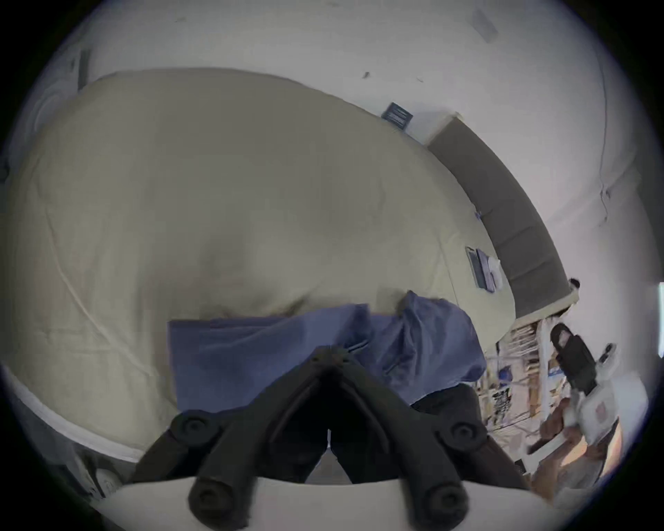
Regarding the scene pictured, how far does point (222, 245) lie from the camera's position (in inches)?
7.20

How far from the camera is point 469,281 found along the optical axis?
17.51 inches

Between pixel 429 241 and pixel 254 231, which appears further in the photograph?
pixel 429 241

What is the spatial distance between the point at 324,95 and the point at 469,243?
84.1 cm

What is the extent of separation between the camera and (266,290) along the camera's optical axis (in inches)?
7.39

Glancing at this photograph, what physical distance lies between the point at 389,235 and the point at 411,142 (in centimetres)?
81.2

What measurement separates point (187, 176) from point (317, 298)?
22.8 cm

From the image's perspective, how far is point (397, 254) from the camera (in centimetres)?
32.5

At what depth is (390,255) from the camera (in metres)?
0.312

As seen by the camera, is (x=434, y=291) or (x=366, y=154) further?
(x=366, y=154)

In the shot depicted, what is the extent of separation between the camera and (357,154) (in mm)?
427

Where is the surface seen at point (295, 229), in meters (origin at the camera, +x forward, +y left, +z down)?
(0.238, 0.046, -0.046)

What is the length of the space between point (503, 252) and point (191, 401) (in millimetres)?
1007

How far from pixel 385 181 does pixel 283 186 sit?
0.895 ft

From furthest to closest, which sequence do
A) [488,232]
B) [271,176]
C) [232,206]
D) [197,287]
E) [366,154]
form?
1. [488,232]
2. [366,154]
3. [271,176]
4. [232,206]
5. [197,287]

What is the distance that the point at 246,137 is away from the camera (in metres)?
0.272

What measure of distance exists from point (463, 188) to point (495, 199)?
181 mm

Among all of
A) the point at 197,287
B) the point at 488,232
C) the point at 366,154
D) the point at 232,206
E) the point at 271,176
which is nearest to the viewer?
the point at 197,287

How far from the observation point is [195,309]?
0.145m

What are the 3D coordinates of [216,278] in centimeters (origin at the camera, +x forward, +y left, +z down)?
(16.6, 11.1, 1.1)

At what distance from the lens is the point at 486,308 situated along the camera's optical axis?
17.58 inches

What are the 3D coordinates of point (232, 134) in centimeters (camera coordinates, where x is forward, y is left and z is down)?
(26.0, 17.2, -22.7)

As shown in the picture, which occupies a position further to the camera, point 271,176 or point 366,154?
point 366,154
